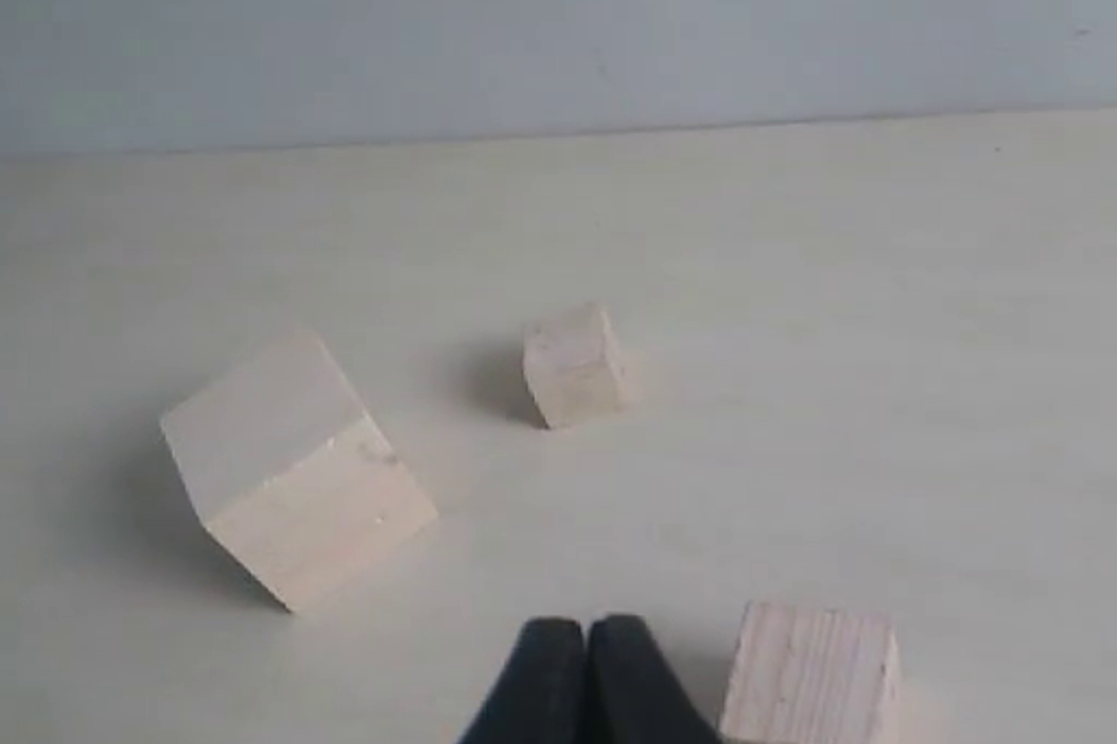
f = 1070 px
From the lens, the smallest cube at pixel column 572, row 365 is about 48.9 centimetres away.
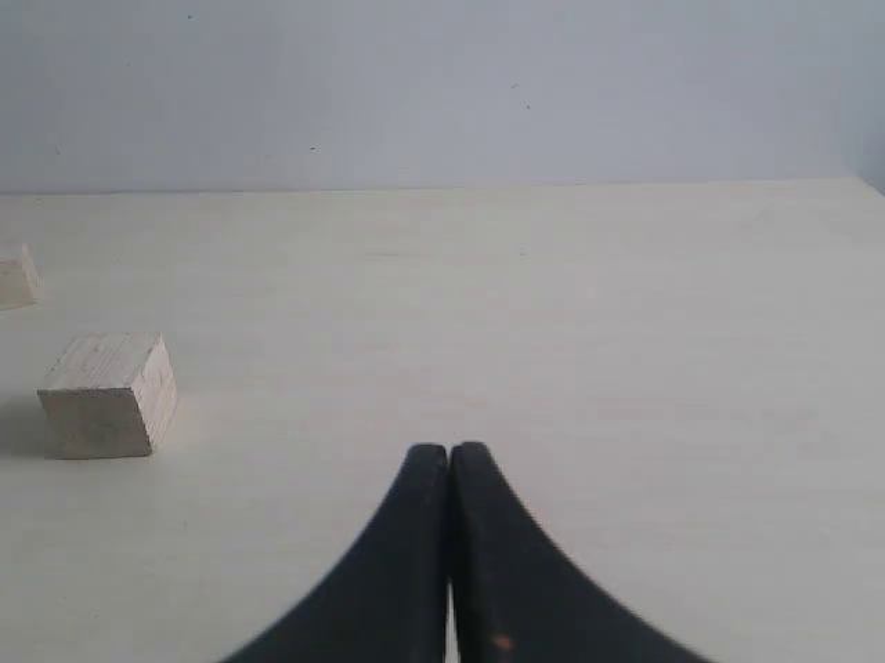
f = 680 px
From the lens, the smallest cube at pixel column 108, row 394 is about 35.5 centimetres away.
